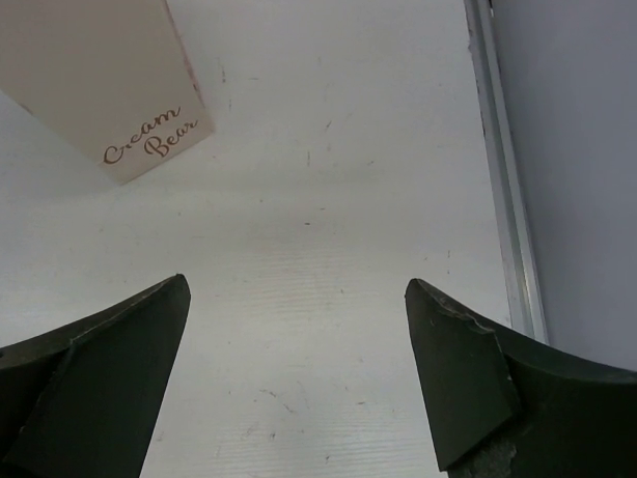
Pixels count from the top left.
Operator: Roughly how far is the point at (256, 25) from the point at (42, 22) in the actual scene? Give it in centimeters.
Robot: The distance is about 27.4 cm.
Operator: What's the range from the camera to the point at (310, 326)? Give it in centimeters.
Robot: I'd say 37.8 cm.
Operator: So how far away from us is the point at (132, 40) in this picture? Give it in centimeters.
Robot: Roughly 26.9 cm from the viewpoint.
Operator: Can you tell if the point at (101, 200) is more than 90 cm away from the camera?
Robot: No.
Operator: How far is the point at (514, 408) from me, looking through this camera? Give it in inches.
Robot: It's about 2.8 in away.
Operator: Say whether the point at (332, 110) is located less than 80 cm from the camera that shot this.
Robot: Yes.
